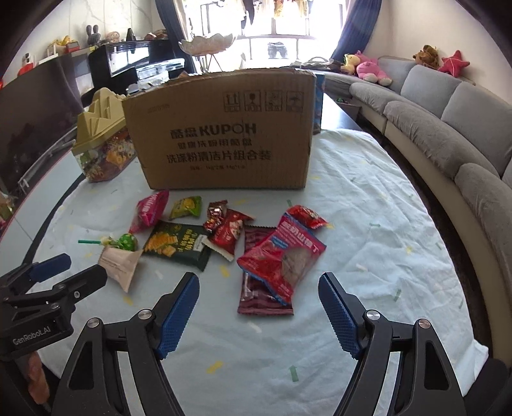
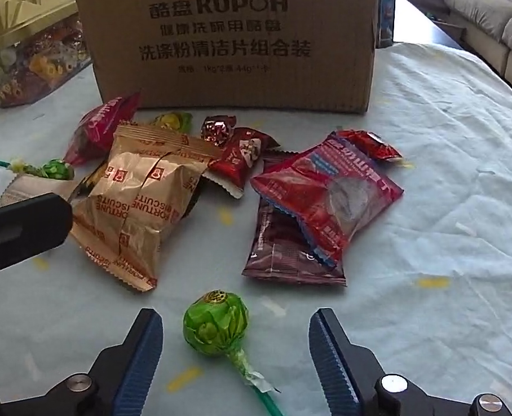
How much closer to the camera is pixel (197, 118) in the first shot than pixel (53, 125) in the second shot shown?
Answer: 4.2 inches.
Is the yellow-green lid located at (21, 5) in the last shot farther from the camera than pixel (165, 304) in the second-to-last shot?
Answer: Yes.
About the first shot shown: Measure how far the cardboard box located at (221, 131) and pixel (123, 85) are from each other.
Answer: 68.4 inches.
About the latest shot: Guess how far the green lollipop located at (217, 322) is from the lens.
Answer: 4.7 inches.
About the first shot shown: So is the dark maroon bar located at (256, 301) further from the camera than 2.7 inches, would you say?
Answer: Yes.
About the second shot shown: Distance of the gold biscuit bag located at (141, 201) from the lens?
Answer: 6.0 inches.
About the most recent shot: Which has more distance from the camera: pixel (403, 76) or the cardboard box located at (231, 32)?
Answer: Pixel (403, 76).
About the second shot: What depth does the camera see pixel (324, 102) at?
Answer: 10.2 inches.
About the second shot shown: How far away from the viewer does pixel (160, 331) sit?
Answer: 4.5 inches.
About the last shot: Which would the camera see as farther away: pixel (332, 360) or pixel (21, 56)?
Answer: Pixel (21, 56).
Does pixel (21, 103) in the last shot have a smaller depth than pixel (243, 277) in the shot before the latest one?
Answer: No.
